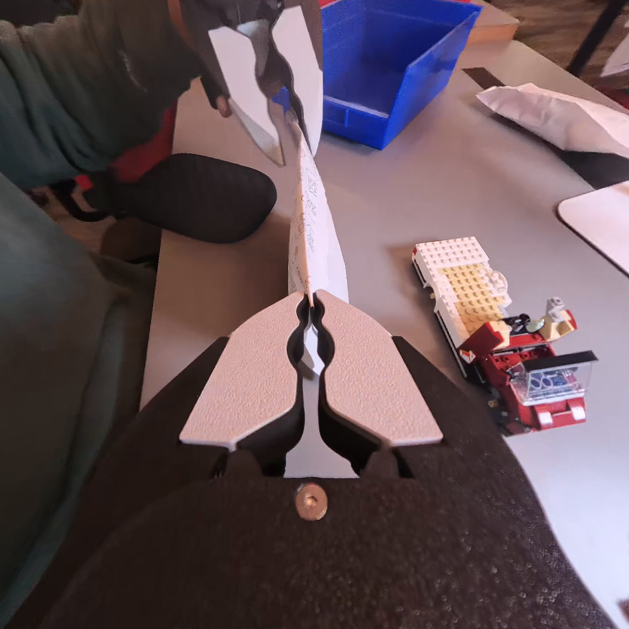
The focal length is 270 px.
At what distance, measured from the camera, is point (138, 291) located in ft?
1.000

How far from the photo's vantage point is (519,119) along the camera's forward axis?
0.418 metres

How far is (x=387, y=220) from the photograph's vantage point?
334 mm

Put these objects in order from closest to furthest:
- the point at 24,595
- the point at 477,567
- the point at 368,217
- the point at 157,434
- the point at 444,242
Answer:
the point at 477,567
the point at 157,434
the point at 24,595
the point at 444,242
the point at 368,217

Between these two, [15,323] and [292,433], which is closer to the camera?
[292,433]

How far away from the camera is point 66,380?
19.3cm

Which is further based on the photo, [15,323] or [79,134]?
[79,134]

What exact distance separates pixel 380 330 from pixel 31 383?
0.220 m

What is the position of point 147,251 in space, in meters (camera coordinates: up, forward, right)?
(0.094, 0.408, -0.250)

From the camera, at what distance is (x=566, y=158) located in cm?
39.5

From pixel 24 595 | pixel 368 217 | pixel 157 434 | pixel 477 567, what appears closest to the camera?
pixel 477 567

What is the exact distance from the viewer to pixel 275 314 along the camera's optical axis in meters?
0.107

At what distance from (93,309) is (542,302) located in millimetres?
420

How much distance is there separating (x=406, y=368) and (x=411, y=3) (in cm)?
68.6

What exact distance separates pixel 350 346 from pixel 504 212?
1.181 ft

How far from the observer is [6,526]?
150 millimetres

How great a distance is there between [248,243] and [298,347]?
24.5cm

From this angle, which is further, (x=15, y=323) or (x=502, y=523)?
(x=15, y=323)

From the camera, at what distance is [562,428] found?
21.6 centimetres

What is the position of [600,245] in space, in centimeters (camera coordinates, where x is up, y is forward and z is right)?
(7.7, 30.7, 32.0)

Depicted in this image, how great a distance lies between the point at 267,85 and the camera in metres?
0.227

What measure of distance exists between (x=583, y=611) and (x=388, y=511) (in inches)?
1.16

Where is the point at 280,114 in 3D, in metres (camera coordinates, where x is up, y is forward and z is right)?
(0.345, 0.466, -0.058)
